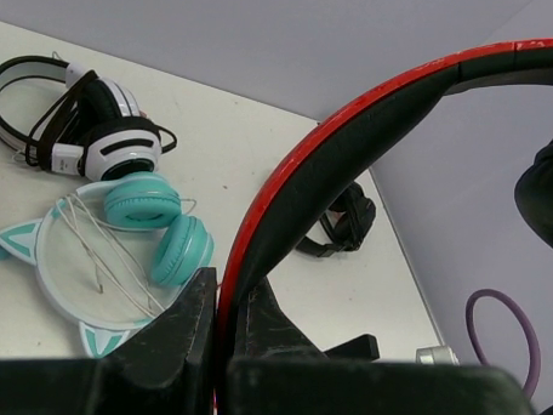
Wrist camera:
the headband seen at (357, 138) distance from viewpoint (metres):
0.119
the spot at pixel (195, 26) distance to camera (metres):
0.737
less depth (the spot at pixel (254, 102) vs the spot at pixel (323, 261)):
spot at pixel (323, 261)
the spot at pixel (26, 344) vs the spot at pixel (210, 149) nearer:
spot at pixel (26, 344)
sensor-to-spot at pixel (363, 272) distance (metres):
0.826
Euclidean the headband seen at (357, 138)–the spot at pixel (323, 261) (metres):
0.668
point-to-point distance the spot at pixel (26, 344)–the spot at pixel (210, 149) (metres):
0.409
